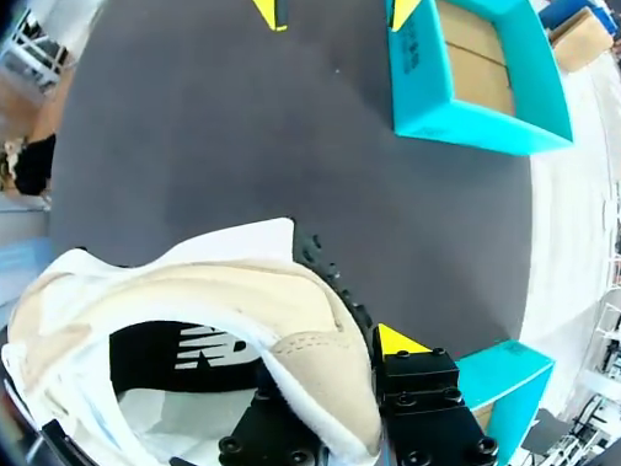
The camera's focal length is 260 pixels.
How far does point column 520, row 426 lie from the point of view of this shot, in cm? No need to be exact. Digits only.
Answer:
32
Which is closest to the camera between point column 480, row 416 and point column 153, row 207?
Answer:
point column 153, row 207
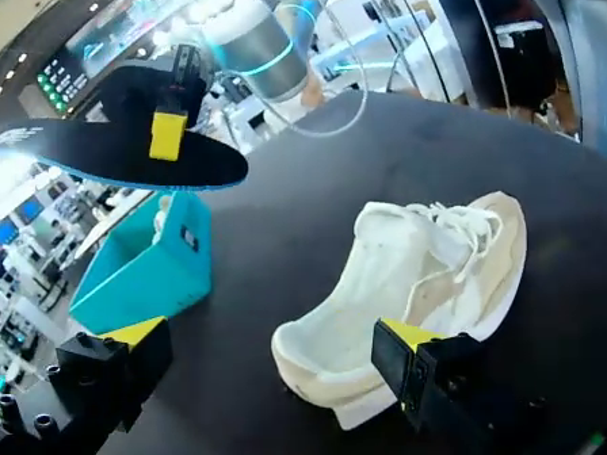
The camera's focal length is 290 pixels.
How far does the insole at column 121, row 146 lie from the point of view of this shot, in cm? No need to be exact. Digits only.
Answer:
17
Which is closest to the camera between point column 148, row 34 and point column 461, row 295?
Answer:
point column 461, row 295
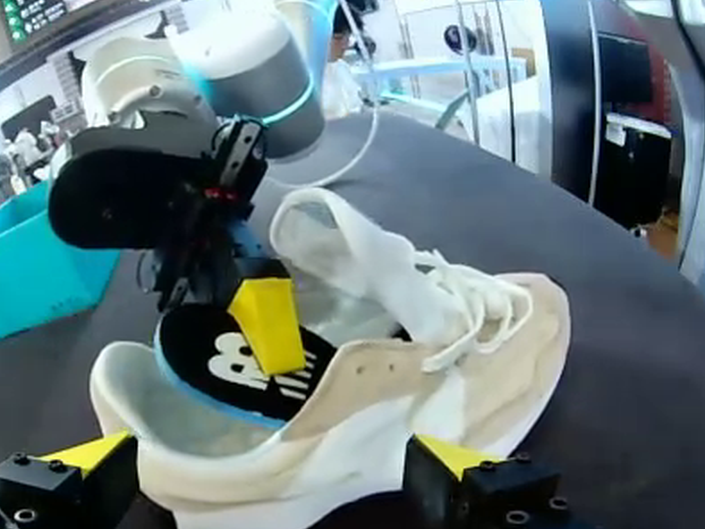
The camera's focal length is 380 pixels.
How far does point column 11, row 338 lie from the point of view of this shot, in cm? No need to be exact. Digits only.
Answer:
35
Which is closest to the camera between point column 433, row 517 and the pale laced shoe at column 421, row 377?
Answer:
point column 433, row 517
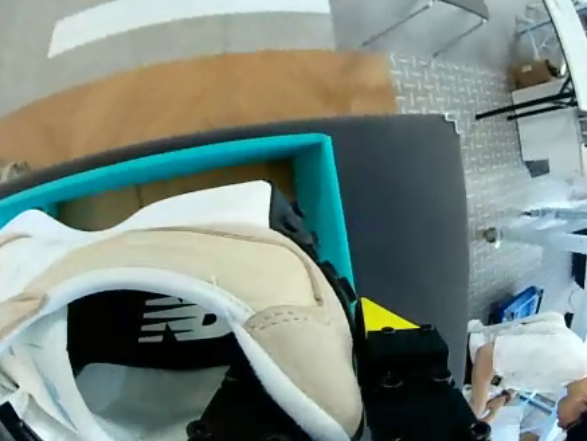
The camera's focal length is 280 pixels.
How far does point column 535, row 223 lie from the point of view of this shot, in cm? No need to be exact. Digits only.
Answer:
124
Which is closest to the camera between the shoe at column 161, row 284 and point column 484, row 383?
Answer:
shoe at column 161, row 284
